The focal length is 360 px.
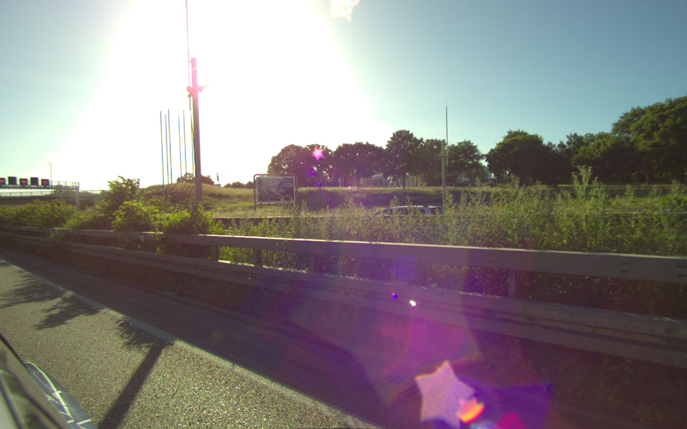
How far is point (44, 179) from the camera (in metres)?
77.7

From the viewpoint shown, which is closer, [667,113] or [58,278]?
[58,278]

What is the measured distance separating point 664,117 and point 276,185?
205 feet

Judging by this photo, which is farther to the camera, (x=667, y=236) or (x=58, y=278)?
(x=58, y=278)

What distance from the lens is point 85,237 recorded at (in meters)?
12.0

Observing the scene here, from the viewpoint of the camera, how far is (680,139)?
158 ft

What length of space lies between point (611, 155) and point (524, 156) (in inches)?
476

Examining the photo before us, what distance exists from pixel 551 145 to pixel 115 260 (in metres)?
71.9

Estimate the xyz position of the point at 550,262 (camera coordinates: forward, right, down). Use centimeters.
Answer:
(306, 182, 41)

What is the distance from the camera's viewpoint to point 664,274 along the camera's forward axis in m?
2.60

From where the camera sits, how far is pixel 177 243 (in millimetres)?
7223

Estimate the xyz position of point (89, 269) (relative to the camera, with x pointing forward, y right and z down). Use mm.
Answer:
(10094, -7043, 1544)

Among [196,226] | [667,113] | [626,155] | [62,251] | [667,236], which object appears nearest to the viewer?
[667,236]

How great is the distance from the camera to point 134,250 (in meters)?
8.29

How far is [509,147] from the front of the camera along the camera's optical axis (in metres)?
65.8

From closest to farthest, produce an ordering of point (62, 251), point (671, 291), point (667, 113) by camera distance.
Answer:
point (671, 291), point (62, 251), point (667, 113)

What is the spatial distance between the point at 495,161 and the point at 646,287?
6868 centimetres

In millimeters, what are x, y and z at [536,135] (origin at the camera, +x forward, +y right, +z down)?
(65679, 36553, -13887)

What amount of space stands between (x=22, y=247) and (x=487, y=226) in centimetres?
1911

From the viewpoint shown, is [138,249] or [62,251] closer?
[138,249]

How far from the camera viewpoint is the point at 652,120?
173 feet

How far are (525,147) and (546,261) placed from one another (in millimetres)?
68635

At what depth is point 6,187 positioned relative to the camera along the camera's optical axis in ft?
241
